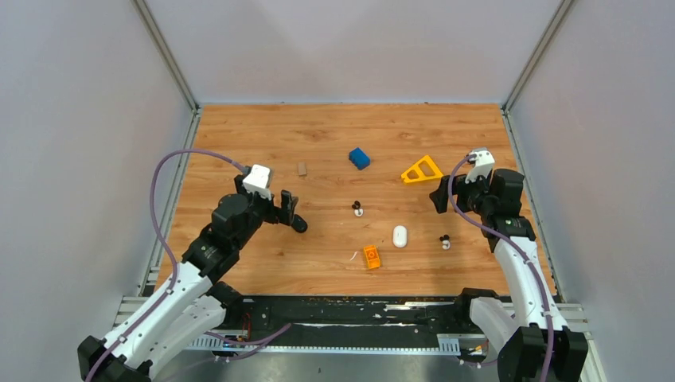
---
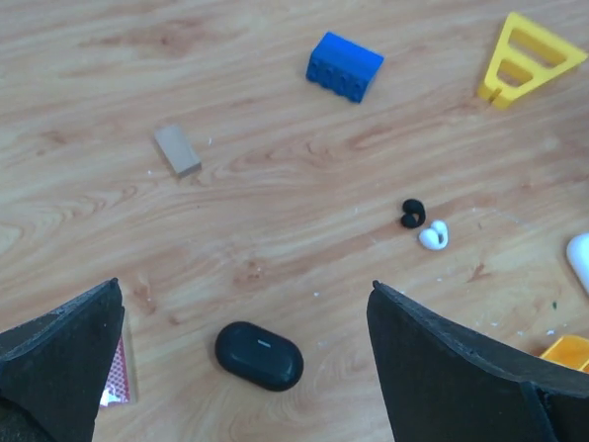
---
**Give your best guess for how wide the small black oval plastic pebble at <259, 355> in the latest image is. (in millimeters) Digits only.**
38

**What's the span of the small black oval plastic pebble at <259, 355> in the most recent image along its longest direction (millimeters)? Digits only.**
65

